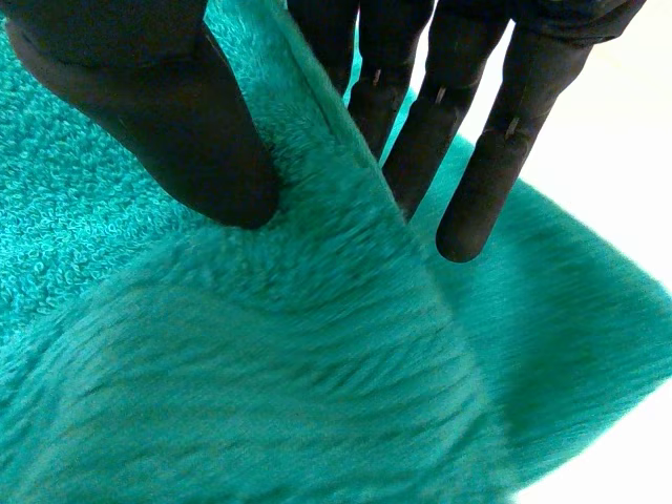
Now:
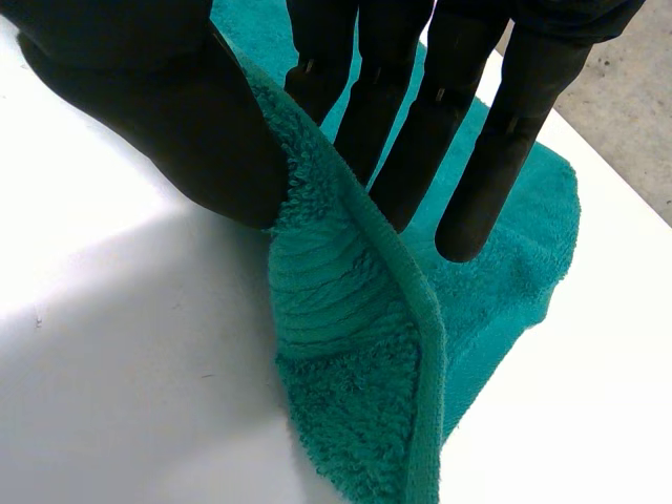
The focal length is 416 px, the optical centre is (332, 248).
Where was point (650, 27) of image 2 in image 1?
out of view
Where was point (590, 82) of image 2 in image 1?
out of view
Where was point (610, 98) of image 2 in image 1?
out of view
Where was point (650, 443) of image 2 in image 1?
out of view
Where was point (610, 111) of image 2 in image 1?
out of view
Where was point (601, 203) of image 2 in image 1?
out of view
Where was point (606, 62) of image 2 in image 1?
out of view
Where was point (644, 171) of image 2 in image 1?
out of view
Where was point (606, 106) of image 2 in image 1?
out of view
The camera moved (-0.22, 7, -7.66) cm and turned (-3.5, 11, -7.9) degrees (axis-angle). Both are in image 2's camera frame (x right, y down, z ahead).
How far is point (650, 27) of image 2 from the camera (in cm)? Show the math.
Same point in image 1: out of view, so can't triangulate
Depth ≈ 49.0 cm
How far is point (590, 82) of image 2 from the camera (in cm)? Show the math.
Same point in image 1: out of view, so can't triangulate
Depth ≈ 54.2 cm
